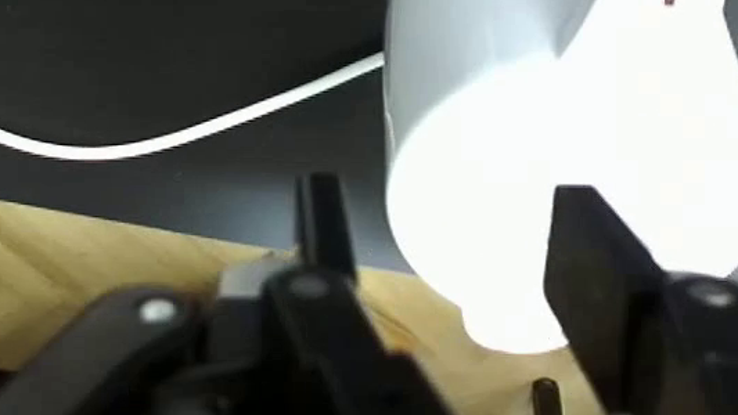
Ranking point (6,49) and point (673,26) by distance from the camera, which comes out farther? Reply in plain English.
=> Point (6,49) is the farther one.
Please tell me the depth of point (3,191) as seen from the camera. Reply in plain English.
=> 59.5 cm or so.
Can you estimate how far point (179,198) is from point (490,400)? Reply in plain English.
=> Close to 139.9 cm.
Which is the far one, point (179,198) or point (490,400)? Reply in plain English.
=> Farther: point (490,400)
Quick one: depth of point (0,108)? Reply in plain English.
=> That's 55.0 cm.
